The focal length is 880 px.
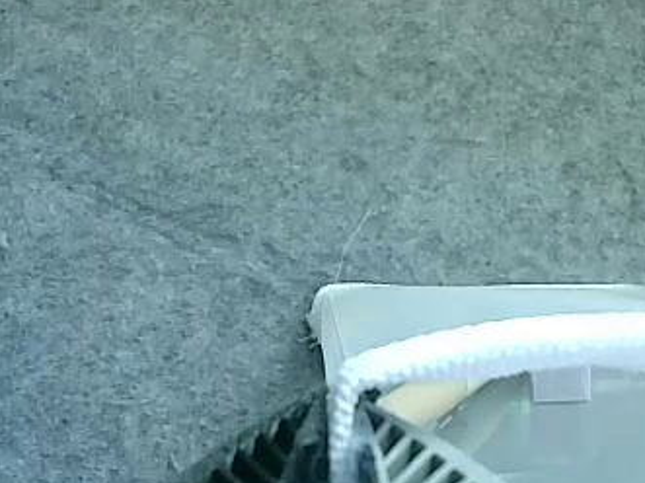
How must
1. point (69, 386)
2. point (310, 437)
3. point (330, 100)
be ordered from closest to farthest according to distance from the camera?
point (310, 437) → point (69, 386) → point (330, 100)

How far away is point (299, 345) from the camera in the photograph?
0.33 m

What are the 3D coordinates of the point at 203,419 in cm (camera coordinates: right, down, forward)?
(-4.2, 6.3, 31.1)

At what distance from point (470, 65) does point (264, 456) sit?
289 mm

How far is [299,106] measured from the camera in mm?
365

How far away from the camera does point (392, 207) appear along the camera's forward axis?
350 mm

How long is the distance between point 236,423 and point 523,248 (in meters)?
0.13

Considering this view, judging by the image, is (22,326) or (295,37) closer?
(22,326)

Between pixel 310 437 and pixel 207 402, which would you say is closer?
pixel 310 437

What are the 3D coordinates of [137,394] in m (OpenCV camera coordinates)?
(-0.066, 0.054, 0.313)

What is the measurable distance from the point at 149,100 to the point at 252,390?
0.13 m

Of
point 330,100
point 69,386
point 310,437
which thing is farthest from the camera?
point 330,100

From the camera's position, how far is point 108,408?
31.1cm

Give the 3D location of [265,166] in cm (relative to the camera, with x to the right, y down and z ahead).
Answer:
(-2.2, -3.0, 35.3)

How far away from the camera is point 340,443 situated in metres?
0.13

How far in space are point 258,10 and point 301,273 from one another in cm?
12.0

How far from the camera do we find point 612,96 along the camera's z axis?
378 mm

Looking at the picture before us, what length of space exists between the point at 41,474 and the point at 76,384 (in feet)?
0.11

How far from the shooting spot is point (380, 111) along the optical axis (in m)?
0.37

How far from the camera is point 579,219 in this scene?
0.35 m

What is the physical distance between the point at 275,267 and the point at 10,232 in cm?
9.9

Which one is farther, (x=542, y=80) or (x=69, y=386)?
(x=542, y=80)

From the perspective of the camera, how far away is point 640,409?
0.978ft
